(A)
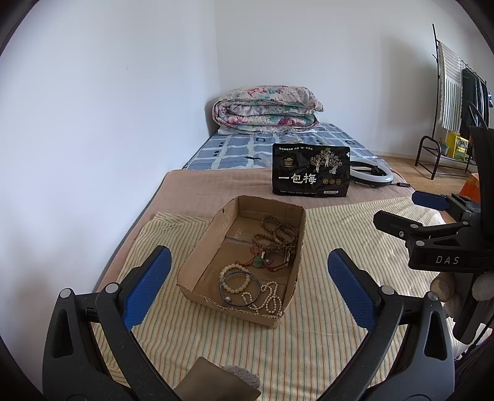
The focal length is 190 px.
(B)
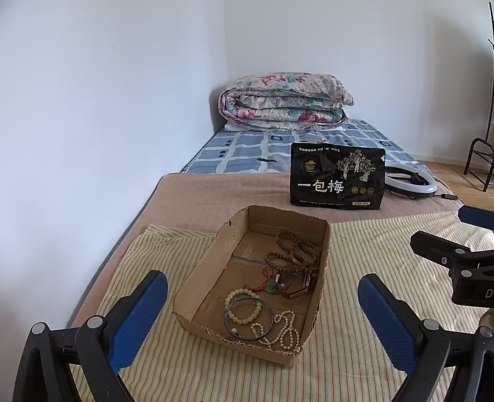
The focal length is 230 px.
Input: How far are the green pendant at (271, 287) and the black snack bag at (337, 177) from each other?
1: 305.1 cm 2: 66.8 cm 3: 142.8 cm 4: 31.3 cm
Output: 4
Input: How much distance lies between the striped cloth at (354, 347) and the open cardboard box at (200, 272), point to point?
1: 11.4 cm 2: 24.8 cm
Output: 2
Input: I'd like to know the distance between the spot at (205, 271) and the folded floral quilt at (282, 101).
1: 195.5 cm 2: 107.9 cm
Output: 2
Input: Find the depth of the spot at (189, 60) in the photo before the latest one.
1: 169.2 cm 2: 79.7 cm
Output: 2
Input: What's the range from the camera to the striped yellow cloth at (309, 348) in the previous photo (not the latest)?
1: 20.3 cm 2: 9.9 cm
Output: 1
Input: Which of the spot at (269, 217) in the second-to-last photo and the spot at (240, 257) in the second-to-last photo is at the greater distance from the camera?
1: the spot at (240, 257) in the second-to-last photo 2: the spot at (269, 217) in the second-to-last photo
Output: 2
